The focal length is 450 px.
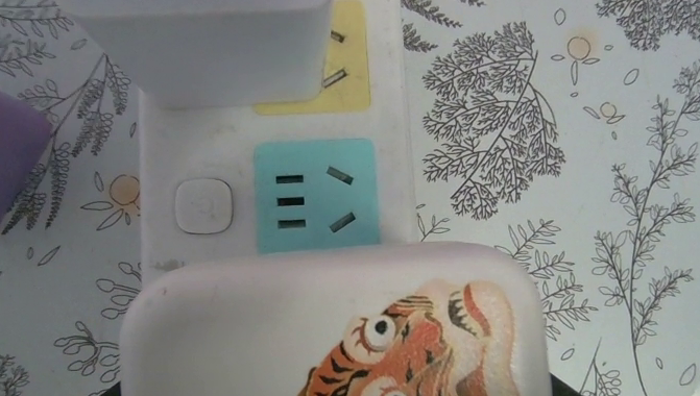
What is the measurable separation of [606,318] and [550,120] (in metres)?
0.074

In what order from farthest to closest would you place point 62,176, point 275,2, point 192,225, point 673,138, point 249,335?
point 673,138 → point 62,176 → point 192,225 → point 275,2 → point 249,335

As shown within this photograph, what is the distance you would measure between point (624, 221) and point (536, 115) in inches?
1.98

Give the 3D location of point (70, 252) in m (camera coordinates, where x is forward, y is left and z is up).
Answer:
(0.147, 0.094, -0.018)

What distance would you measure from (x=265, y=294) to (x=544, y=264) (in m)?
0.130

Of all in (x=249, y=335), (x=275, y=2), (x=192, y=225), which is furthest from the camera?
(x=192, y=225)

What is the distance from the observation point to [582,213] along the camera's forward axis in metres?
0.166

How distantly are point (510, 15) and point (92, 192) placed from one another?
0.164 metres

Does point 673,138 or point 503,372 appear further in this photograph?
point 673,138

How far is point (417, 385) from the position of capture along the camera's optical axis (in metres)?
0.061

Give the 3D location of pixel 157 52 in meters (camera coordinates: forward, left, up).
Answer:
(0.091, 0.040, 0.030)

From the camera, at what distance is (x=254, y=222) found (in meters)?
0.123

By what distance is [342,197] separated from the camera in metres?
0.126

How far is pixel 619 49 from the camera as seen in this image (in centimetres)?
17.5

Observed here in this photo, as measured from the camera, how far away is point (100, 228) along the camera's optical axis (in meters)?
0.149

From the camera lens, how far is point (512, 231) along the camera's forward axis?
0.163m

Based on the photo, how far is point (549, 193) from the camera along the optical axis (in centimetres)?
16.6

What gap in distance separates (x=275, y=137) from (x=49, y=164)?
85 mm

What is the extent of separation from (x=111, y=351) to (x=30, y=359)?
2.6 centimetres

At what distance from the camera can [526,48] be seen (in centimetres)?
17.1

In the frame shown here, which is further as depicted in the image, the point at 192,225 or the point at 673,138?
the point at 673,138

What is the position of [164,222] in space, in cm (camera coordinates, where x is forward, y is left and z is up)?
(12.1, 5.1, -0.7)

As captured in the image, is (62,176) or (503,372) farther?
(62,176)
